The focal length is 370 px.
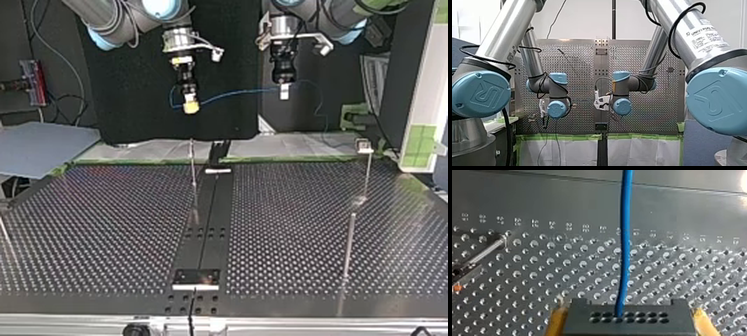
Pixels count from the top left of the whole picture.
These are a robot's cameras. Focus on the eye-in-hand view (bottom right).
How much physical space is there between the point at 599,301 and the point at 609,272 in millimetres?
39

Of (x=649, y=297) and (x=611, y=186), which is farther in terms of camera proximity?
(x=649, y=297)

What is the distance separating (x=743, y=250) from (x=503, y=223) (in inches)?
11.33

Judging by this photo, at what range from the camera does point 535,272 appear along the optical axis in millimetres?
463

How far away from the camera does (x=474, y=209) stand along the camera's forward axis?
0.444 meters

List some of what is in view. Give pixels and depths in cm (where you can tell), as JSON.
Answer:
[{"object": "connector", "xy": [630, 325]}, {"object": "blue cable", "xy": [626, 203]}, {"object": "orange-tipped clip", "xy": [453, 274], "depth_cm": 33.0}]

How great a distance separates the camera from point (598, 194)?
43.1cm

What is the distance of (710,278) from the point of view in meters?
0.450

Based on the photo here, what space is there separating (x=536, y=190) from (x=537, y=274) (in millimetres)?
103

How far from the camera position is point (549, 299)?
46.8 cm

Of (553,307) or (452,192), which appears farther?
(553,307)

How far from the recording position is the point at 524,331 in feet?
1.579

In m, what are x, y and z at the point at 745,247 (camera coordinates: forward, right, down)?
(0.437, 0.175, -0.006)

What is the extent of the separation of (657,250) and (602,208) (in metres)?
0.083

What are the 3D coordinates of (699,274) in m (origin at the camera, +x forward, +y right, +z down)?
(0.451, 0.123, 0.027)

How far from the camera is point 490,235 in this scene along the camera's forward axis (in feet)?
1.479

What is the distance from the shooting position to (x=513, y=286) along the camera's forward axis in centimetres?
46.6
